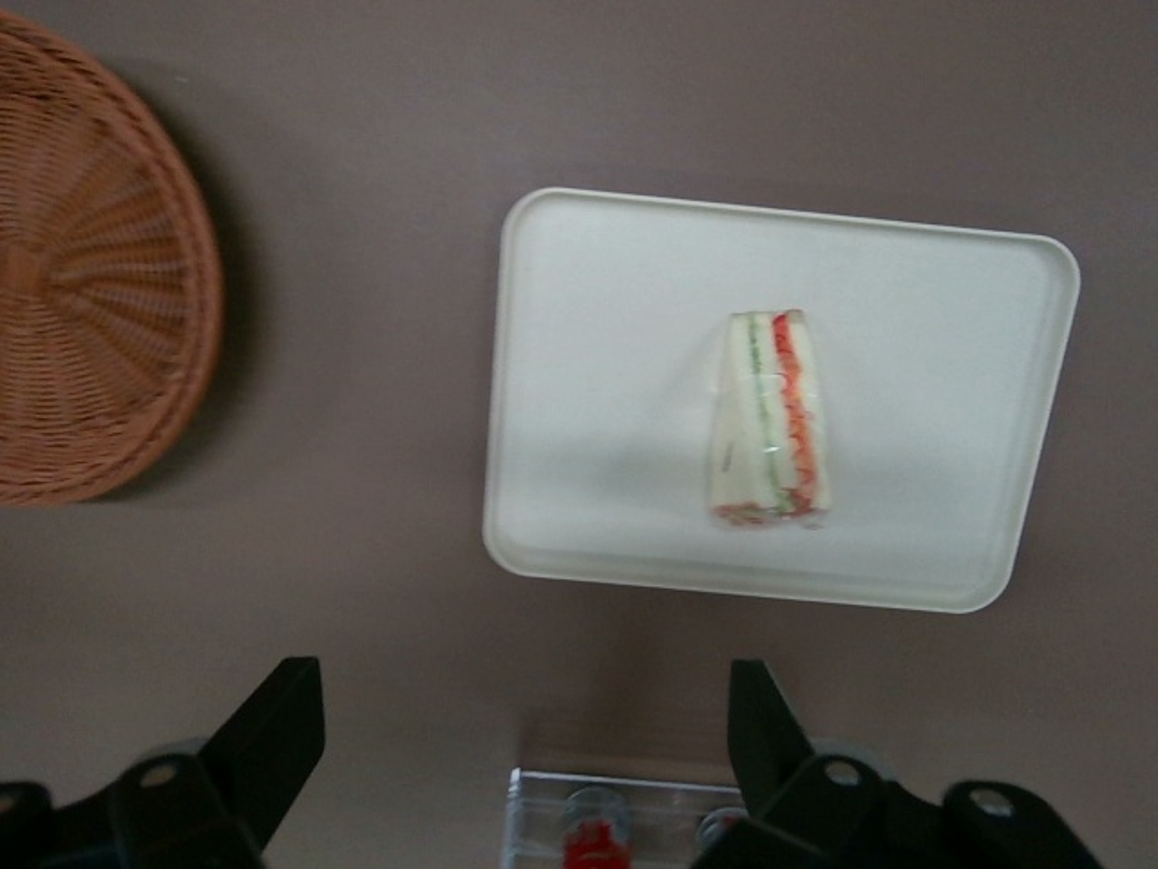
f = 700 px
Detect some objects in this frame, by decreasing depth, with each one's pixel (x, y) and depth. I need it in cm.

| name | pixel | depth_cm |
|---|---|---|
| clear plastic container | [661, 824] | 55.5 |
| red bottle | [596, 819] | 52.4 |
| white tray | [939, 350] | 47.4 |
| brown wicker basket | [111, 297] | 46.3 |
| wrapped sandwich | [768, 446] | 45.2 |

